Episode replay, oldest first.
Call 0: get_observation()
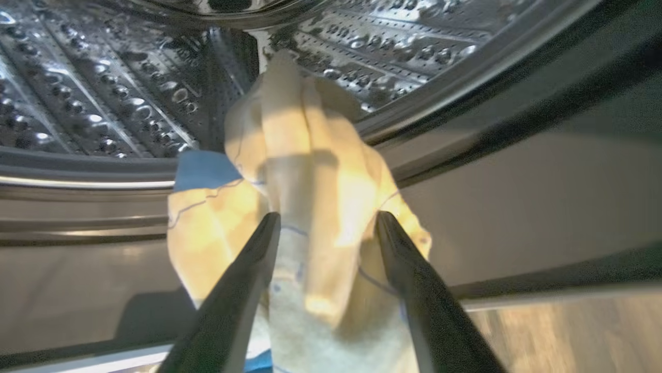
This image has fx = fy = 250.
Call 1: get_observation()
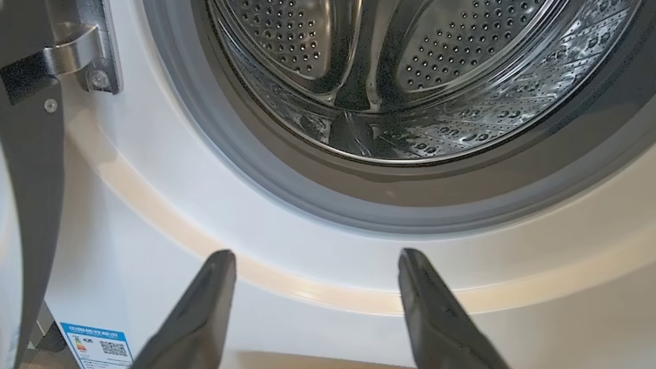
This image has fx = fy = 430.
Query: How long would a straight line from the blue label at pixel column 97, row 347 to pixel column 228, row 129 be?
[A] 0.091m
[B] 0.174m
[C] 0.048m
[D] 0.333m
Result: D
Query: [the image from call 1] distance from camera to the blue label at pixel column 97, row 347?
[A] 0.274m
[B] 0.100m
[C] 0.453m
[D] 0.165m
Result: C
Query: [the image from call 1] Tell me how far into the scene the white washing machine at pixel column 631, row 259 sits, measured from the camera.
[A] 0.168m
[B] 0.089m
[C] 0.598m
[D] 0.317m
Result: D
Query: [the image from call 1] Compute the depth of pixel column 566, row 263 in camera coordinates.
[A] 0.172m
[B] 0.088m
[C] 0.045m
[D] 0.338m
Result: D
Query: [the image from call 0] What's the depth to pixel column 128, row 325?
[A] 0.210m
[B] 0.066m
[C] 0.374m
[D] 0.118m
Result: D
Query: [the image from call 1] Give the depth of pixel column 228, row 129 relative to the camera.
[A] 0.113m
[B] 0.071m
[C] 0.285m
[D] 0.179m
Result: C
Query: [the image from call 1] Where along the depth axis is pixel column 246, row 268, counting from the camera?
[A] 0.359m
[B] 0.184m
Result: A
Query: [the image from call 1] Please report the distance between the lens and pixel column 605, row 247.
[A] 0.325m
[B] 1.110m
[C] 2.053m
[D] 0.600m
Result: A
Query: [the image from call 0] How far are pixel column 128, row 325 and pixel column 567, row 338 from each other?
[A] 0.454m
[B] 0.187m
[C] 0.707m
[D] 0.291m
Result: C
